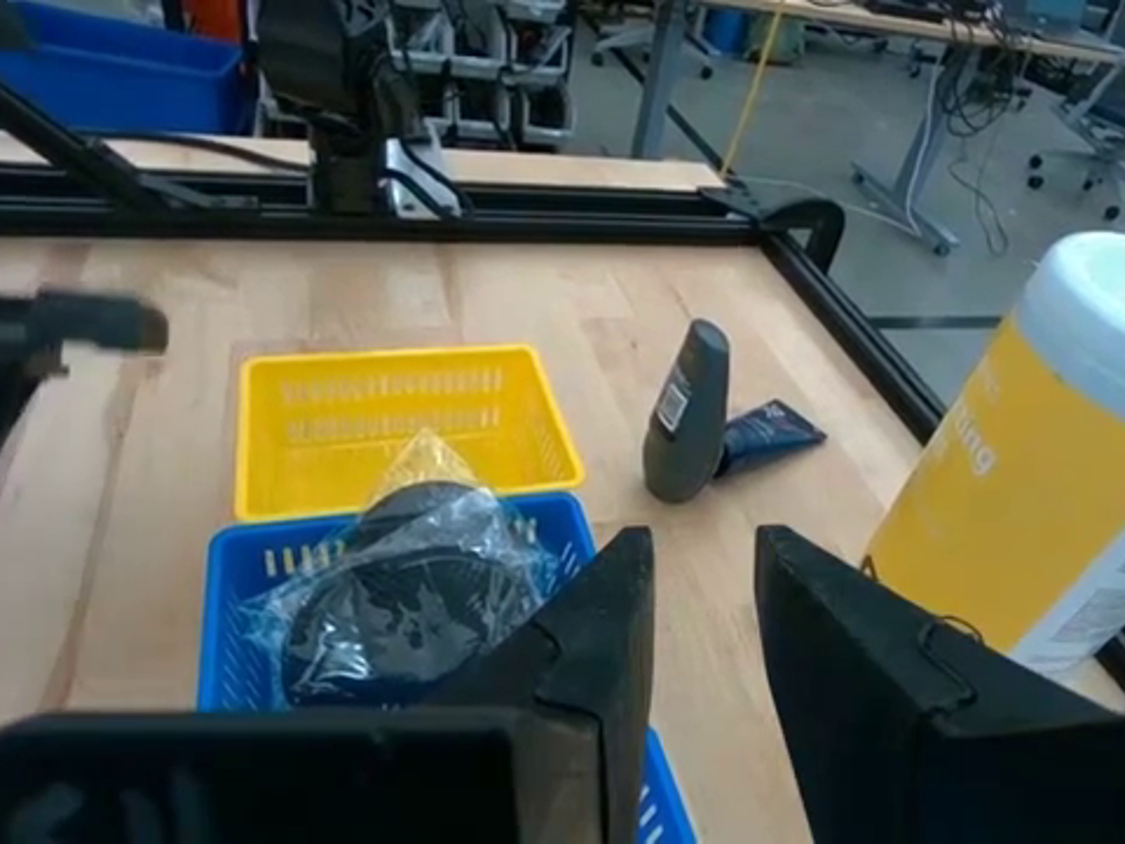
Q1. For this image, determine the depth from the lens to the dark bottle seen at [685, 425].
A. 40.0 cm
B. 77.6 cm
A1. A.

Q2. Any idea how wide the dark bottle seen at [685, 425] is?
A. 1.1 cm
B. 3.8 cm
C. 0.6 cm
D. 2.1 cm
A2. B.

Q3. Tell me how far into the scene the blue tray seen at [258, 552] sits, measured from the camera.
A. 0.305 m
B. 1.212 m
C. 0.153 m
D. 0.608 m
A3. A.

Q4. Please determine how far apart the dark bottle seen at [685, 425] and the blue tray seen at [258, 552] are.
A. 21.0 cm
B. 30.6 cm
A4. A.

